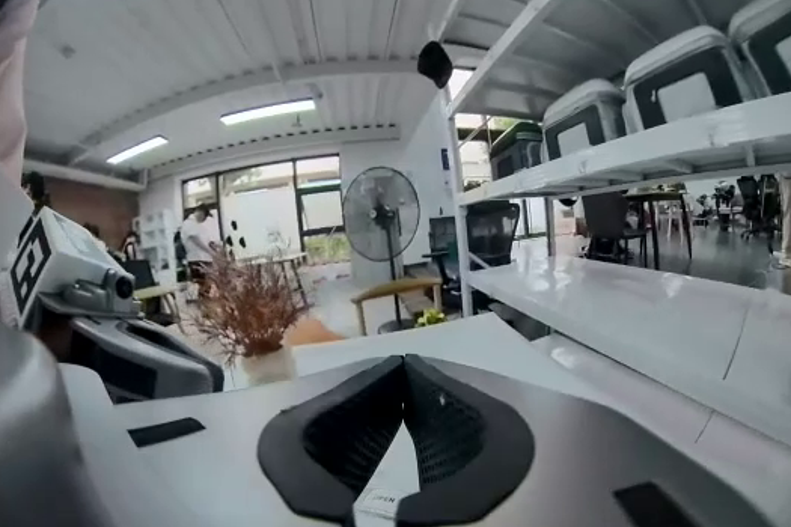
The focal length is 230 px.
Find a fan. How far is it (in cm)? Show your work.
Position in the image: (381, 207)
Endpoints: (362, 254), (399, 172)
Size in the image = √((399 - 362)² + (254 - 172)²) = 90 px
True size ≈ 79.0 cm
Depth = focal length × true size / size in the image = 230 × 79.0 / 90 = 201.9 cm
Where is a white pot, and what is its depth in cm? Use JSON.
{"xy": [274, 368], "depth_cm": 33.0}
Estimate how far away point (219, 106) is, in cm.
242.4
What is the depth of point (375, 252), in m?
1.980
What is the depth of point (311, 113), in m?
3.243
